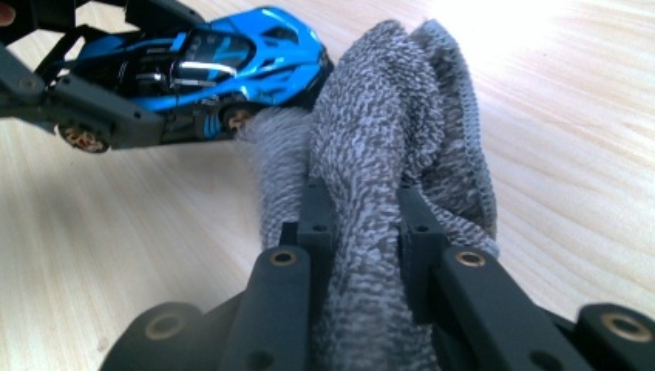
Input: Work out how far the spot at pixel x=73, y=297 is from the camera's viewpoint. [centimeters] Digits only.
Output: 18.5
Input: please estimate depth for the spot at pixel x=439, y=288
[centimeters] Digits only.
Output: 7.0
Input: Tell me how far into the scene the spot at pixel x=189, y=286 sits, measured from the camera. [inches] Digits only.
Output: 6.9
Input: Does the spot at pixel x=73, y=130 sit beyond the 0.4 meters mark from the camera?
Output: No.
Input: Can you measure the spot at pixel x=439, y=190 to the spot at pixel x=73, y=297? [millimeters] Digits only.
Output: 202
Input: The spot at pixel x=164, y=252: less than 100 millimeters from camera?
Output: No.
